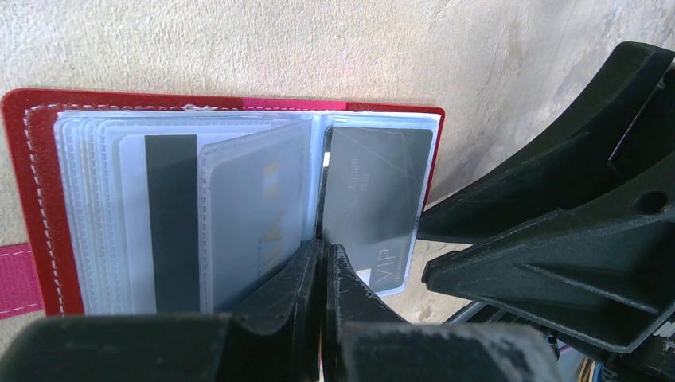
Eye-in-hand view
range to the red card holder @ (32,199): 8.7 centimeters
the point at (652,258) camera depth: 12.4 centimeters
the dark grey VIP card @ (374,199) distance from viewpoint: 15.6 centimeters
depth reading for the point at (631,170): 14.4 centimeters
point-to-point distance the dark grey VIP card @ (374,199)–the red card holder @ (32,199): 11.7 centimeters
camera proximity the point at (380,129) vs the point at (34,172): The point at (34,172)
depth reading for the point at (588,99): 15.0 centimeters
